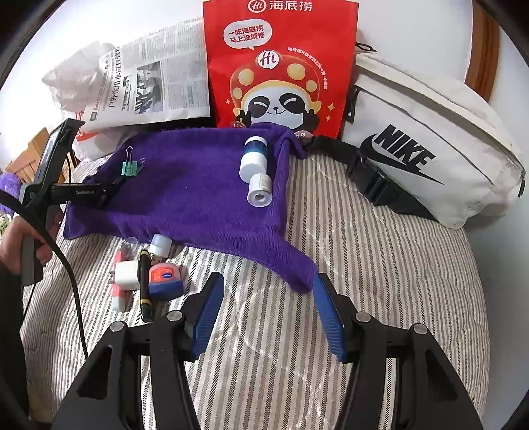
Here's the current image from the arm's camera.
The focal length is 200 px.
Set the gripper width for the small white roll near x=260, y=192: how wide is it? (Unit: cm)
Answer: About 2.7 centimeters.
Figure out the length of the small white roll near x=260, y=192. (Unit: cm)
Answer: About 4.1 centimeters.
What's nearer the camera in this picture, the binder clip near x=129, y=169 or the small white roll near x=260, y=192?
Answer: The small white roll.
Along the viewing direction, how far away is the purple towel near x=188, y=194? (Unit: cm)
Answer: About 26.3 centimeters.
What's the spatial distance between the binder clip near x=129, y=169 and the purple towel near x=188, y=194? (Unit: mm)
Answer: About 152 millimeters.
